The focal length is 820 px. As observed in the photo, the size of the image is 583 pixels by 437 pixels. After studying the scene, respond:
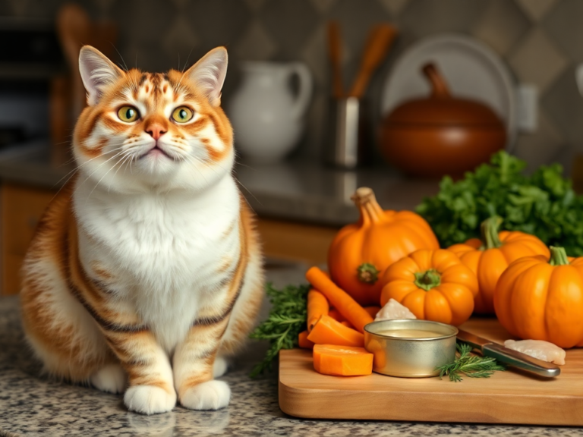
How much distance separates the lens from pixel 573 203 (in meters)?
1.32

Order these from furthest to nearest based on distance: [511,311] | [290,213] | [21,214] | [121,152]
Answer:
[21,214] > [290,213] > [511,311] > [121,152]

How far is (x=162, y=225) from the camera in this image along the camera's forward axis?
2.81ft

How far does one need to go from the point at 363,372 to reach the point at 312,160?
2.17 m

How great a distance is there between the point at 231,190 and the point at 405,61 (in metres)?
1.94

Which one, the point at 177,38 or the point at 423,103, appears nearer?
the point at 423,103

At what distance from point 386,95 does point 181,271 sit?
2.03m

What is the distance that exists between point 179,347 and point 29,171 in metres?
1.83

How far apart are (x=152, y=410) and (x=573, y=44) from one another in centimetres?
204

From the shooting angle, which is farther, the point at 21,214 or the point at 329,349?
the point at 21,214

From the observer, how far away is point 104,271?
859 mm

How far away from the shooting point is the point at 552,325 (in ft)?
3.19

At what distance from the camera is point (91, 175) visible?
2.74ft

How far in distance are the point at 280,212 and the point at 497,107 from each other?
85cm

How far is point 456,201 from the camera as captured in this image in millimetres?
1274

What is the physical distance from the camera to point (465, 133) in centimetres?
235

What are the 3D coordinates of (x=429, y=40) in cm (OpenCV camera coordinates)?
(44, -57, 266)

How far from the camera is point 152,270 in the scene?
2.80ft

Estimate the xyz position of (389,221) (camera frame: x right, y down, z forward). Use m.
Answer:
(0.14, 0.00, 1.17)

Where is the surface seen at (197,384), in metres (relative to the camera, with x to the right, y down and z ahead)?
(-0.10, 0.18, 0.91)

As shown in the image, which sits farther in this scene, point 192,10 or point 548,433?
point 192,10

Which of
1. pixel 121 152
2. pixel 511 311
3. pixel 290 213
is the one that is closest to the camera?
pixel 121 152

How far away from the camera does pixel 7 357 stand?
108 centimetres
